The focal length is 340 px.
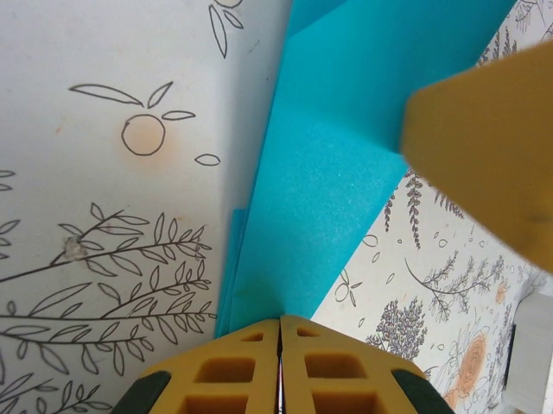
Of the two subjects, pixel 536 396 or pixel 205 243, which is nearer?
pixel 205 243

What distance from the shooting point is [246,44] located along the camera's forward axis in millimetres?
77

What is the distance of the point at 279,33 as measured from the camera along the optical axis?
82 millimetres

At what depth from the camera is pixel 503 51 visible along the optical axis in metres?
0.170

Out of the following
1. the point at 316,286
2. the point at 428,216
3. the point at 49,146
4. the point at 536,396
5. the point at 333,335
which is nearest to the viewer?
the point at 49,146

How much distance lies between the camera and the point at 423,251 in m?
0.148

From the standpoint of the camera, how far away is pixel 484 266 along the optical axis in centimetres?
20.0

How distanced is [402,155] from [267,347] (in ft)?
0.179

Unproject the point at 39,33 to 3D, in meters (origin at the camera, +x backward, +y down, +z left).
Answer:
(-0.053, -0.028, 0.037)

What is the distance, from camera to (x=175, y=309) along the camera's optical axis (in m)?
0.075

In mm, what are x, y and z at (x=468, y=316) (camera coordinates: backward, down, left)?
(-195, 64, -113)

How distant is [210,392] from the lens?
0.058 metres

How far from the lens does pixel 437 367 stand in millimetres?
177

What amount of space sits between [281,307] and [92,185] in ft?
0.185

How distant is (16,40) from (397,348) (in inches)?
6.17

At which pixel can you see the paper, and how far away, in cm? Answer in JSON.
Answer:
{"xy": [346, 155], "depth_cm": 8.7}

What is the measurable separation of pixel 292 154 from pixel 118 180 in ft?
0.130

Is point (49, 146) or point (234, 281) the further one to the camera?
point (234, 281)
